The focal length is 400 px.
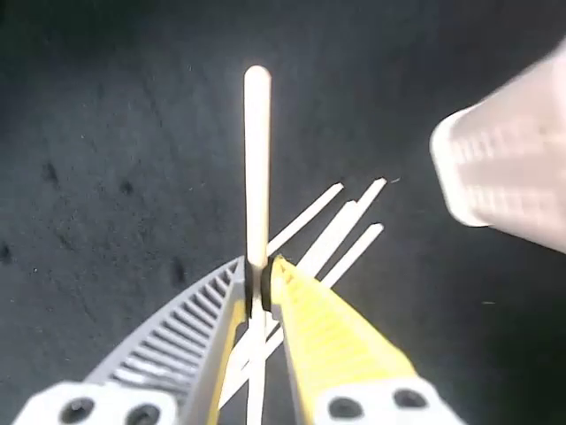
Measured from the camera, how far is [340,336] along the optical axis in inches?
3.84

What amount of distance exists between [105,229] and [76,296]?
0.197ft

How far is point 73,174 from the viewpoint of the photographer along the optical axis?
0.283 metres

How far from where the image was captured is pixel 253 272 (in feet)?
0.453

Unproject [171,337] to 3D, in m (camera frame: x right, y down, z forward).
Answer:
(-0.027, 0.029, 0.095)

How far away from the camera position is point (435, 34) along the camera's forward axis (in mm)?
233

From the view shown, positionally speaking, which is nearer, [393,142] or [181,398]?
[181,398]

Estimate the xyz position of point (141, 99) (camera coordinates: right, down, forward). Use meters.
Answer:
(-0.093, -0.076, 0.264)

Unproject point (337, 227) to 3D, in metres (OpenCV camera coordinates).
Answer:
(0.037, 0.009, 0.267)

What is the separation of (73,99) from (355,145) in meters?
0.190

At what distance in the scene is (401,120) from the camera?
0.247 meters

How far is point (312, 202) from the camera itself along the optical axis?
0.266m

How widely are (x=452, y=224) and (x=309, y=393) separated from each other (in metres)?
0.208

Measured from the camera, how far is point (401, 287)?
10.62 inches

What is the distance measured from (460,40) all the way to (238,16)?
13.2cm

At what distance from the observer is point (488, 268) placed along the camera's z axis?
0.852 ft

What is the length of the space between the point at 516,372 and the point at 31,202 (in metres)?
0.362

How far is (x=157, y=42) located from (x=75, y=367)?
0.252m

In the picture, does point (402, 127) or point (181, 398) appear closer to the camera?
point (181, 398)

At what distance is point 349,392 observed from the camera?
76 millimetres

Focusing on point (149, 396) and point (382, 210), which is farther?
point (382, 210)
